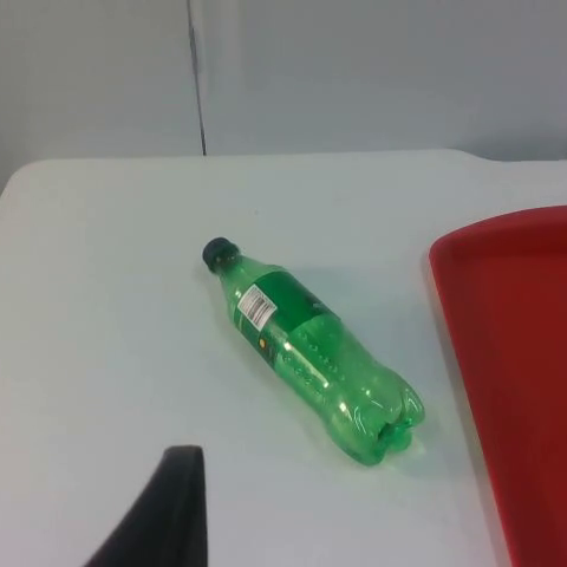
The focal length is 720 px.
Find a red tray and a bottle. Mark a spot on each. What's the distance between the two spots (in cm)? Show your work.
Red tray: pixel (514, 274), depth ≈ 62.4 cm
Bottle: pixel (369, 410), depth ≈ 47.4 cm
Gap in the image plane ≈ 18.0 cm
Depth gap = 62.4 − 47.4 = 15.0 cm
Distance = √(gap in the image plane² + depth gap²) = √(18.0² + 15.0²) = 23.4 cm
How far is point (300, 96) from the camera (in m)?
0.741
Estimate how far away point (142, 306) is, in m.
0.624
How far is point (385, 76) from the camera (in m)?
0.722
